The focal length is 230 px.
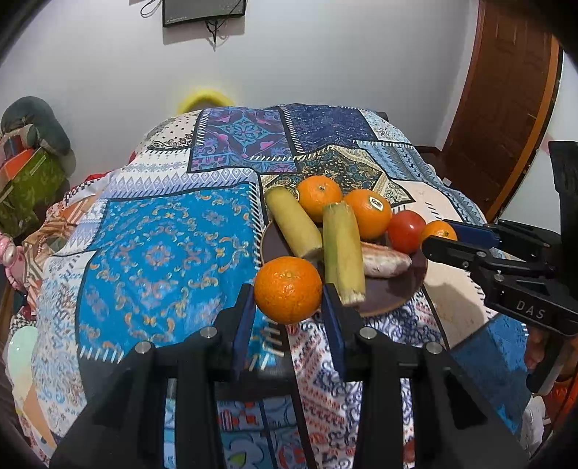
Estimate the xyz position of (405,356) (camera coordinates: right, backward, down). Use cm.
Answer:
(4.1, -6.4, 4.3)

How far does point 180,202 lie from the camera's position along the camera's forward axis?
11.83 inches

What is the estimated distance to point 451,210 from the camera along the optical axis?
319 mm

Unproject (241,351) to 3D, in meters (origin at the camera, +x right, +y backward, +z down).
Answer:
(-0.018, -0.078, 0.046)

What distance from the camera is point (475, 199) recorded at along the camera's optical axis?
56.72 inches

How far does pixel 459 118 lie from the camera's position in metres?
1.405

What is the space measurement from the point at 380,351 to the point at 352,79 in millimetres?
1519

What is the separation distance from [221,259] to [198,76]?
1121mm

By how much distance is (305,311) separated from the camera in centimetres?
10.6

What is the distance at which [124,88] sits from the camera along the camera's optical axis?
737mm

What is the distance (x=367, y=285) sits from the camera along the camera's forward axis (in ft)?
0.719

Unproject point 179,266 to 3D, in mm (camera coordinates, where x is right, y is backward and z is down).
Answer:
(-118, -222, 35)

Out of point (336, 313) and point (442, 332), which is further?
point (442, 332)

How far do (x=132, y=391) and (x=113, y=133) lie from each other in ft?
4.563

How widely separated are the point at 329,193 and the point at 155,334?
25.1cm

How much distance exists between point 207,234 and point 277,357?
16.4 centimetres

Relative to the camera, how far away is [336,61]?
102.2 cm

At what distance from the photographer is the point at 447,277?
23.9cm

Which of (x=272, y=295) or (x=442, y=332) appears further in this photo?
(x=442, y=332)

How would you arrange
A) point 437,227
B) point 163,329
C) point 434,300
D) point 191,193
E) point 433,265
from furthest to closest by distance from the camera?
1. point 191,193
2. point 433,265
3. point 434,300
4. point 163,329
5. point 437,227

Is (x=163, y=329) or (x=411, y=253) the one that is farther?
(x=411, y=253)

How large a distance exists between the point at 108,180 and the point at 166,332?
23.88 inches

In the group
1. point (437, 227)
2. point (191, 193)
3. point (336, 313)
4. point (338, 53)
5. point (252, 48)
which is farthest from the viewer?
point (338, 53)
